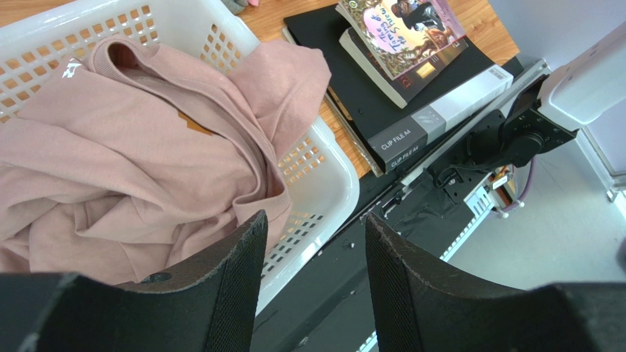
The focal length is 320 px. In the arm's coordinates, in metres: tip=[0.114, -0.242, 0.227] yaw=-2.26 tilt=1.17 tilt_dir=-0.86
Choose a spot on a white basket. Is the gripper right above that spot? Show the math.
White basket: at (192, 25)
Where the gripper would land: (242, 243)
Error right in the picture ≈ -0.074 m
Error up in the picture ≈ 0.195 m
Picture right, in the arm's axes = (cos(yaw), sin(yaw)) = (cos(-2.26), sin(-2.26)) = (-0.636, -0.772)
Picture up, in the arm's axes = (-sin(yaw), cos(yaw)) = (0.772, -0.636)
Move = error right × picture right + error up × picture up = -0.074 × (-0.636, -0.772) + 0.195 × (0.772, -0.636) = (0.198, -0.067) m
Target = tip + move = (0.114, -0.242) + (0.198, -0.067) = (0.312, -0.309) m
Distance to move = √(0.198² + (-0.067)²) = 0.209 m
Lined up (within 0.02 m)? 0.209 ≥ 0.02, so no
